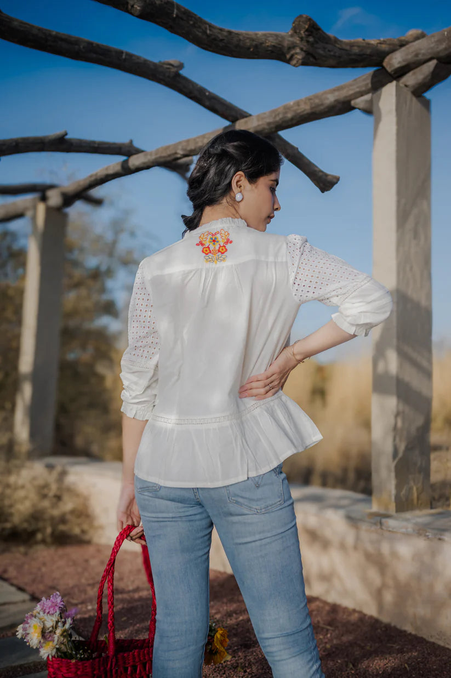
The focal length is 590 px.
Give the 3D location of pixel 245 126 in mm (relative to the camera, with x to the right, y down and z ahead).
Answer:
(121, -1274, 3531)

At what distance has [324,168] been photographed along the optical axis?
367cm

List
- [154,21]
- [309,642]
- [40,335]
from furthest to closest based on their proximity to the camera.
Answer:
1. [40,335]
2. [154,21]
3. [309,642]

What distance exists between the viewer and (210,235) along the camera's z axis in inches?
49.7

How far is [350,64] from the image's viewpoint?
9.53 feet

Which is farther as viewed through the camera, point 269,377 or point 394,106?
point 394,106

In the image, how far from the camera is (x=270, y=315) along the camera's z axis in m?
1.22

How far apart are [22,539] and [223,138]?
12.4 feet

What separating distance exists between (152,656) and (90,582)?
2389 millimetres

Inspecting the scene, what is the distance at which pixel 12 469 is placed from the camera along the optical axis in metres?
4.39

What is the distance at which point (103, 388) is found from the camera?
275 inches

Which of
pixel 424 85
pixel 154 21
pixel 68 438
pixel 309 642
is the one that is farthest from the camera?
pixel 68 438

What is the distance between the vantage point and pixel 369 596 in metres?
2.79

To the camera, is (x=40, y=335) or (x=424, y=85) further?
(x=40, y=335)

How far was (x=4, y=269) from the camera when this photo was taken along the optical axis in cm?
705

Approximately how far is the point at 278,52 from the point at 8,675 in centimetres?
288

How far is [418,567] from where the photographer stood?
2.54 meters

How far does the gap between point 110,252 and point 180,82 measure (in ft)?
14.4

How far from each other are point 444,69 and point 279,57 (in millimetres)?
810

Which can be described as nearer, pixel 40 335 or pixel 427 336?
pixel 427 336

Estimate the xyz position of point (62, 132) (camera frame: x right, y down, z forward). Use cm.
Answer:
(-108, -136, 390)

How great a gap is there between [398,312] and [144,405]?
74.2 inches

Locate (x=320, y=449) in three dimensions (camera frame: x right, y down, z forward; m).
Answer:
(0.82, 0.96, 5.12)
